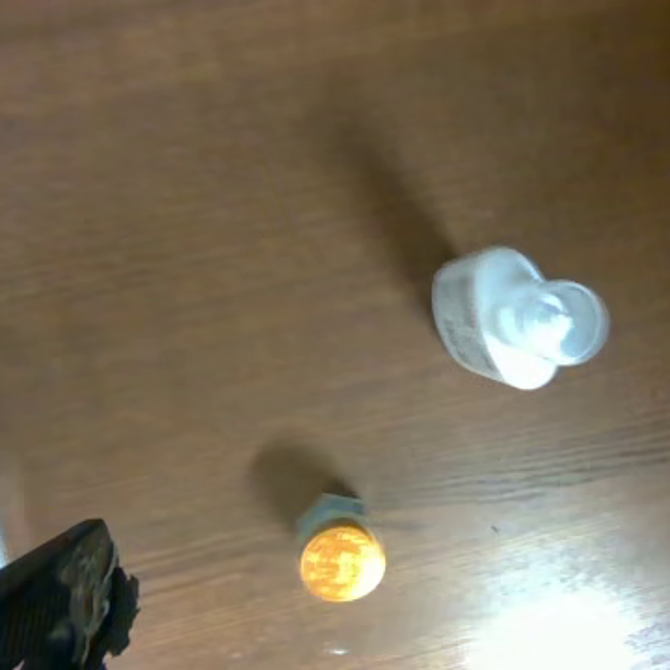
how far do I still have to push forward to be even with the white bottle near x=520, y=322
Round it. Only counting the approach direction, the white bottle near x=520, y=322 is forward of the fingertip plane by 15 cm.
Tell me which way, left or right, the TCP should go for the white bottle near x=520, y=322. In the photo, the white bottle near x=520, y=322 is found to the right of the gripper.
